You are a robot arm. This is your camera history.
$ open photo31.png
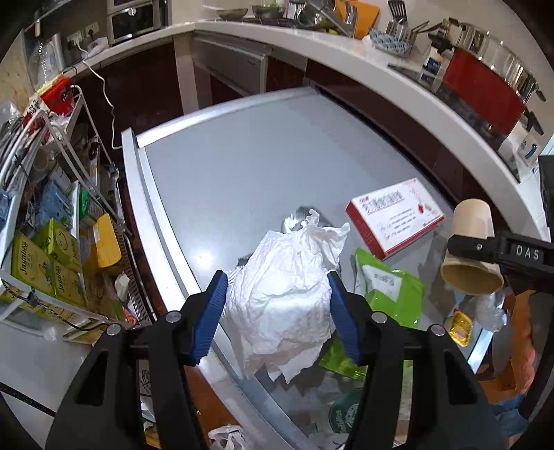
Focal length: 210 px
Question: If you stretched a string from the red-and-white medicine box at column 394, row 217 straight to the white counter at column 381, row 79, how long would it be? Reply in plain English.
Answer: About 21.6 cm apart.

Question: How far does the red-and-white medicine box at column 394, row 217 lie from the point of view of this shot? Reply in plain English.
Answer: Its depth is about 20.3 cm.

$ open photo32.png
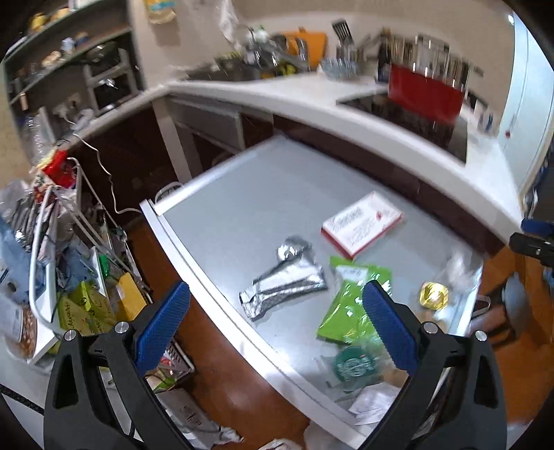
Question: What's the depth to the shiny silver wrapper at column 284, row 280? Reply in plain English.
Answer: About 25.5 cm from the camera.

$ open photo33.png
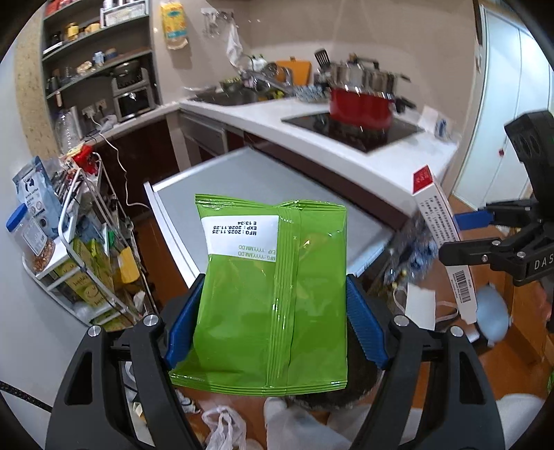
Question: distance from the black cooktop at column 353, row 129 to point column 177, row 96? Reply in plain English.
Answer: That's roughly 121.9 cm.

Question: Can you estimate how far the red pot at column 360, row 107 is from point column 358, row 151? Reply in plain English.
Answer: Around 15.7 cm.

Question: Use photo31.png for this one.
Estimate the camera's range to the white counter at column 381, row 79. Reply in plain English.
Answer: Estimated at 23.6 cm.

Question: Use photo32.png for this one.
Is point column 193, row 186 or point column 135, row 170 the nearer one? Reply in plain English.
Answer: Point column 193, row 186, I think.

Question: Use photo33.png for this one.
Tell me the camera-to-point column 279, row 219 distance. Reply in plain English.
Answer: Its depth is about 10.8 cm.

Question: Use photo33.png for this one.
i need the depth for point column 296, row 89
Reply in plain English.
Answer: The camera is 77.1 cm from point column 296, row 89.

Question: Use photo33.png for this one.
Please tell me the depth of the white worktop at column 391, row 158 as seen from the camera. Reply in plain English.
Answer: Depth: 40.3 cm.

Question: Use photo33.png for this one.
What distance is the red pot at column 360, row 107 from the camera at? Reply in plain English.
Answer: 46.2 cm.

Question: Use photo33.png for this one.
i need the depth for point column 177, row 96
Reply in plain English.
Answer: Maybe 111.9 cm.

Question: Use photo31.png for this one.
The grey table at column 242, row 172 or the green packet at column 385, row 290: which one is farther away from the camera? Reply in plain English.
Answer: Looks like the grey table.

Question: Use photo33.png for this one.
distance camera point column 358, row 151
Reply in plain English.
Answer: Its depth is about 42.2 cm.

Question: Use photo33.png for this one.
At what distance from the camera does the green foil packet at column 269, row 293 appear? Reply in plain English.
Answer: The depth is 9.4 cm.

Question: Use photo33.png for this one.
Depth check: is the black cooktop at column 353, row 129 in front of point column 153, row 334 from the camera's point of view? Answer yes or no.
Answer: no

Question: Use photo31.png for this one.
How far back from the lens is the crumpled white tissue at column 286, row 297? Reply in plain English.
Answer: Maybe 9.6 cm.

